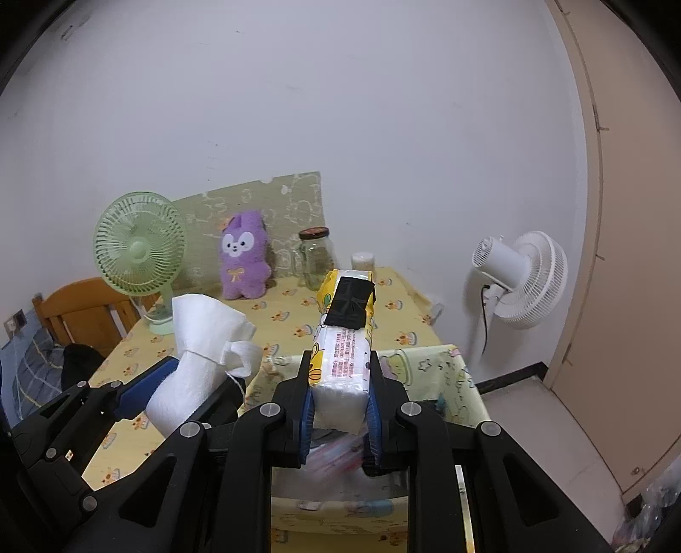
**Scanned at equal distance, which of the tissue pack or the purple plush would fill more pixels of a time-of-flight sensor's image?**
the purple plush

**Which of the white floor fan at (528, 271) or the tissue pack could the wrist camera touch with a shorter straight move?**
the tissue pack

**Which should you avoid if you want the smaller object, the tissue pack or the purple plush?**
the purple plush

**Moving sideways, through which edge could the white floor fan leave the frame after the shorter trip: left or right?**
right

**To slide the white floor fan toward the centre of the photo, which side of it should I push, left or right?**
right

**If a photographer sorted just the tissue pack and the purple plush into near and far layers, would the purple plush go in the foreground or the background?**
the background

